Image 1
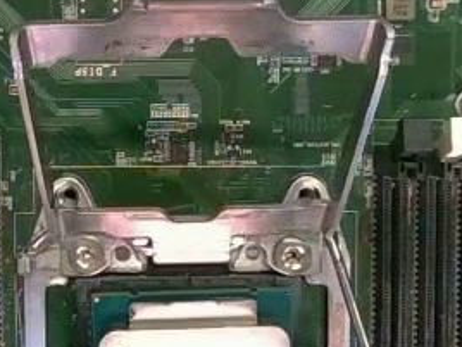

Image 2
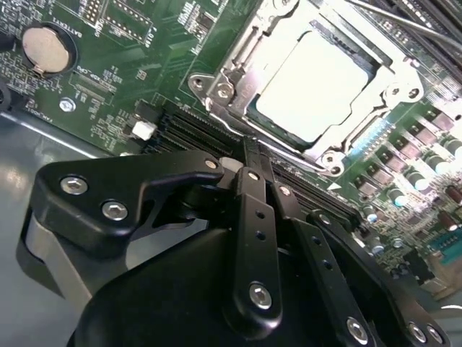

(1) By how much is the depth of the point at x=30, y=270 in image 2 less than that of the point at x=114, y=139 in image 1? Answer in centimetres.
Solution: 8.0 cm
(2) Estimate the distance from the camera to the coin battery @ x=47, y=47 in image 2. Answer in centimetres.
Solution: 12.8 cm
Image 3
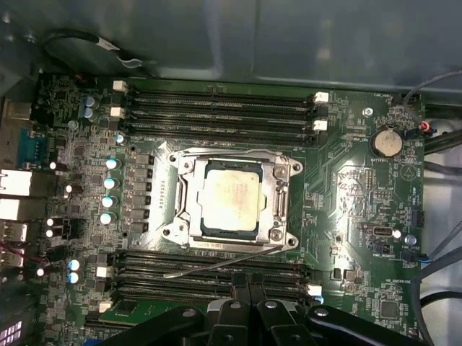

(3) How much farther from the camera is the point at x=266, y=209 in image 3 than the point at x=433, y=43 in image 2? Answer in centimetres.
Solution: 7.8 cm
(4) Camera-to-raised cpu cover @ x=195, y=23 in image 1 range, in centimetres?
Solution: 15.6 cm
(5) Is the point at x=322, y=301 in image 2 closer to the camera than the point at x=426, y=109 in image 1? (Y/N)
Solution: Y
